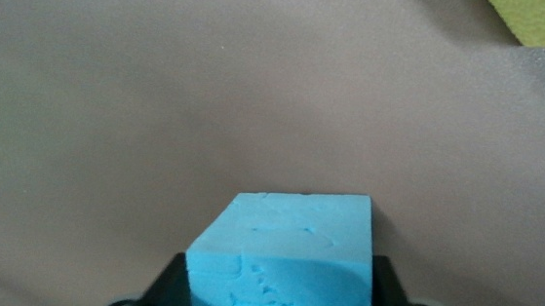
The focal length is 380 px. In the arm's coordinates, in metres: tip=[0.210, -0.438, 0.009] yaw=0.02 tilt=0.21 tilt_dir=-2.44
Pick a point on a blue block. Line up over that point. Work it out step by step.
Blue block: at (280, 268)
Going straight down, the gripper lands at: (282, 281)
Offset right in the picture ≈ 0.009 m
Offset up in the picture ≈ 0.031 m
Picture right, in the arm's axes = (cos(yaw), sin(yaw)) = (cos(0.02), sin(0.02)) = (1.000, 0.020)
Picture up, in the arm's axes = (-sin(yaw), cos(yaw)) = (-0.020, 1.000)
Move = offset right × picture right + offset up × picture up = 0.009 × (1.000, 0.020) + 0.031 × (-0.020, 1.000) = (0.008, 0.031) m
Goal = tip + move = (0.210, -0.438) + (0.008, 0.031) = (0.218, -0.407) m
Length of the move = √(0.008² + 0.031²) = 0.032 m
Lined up before moving (within 0.02 m)? 0.032 ≥ 0.02, so no
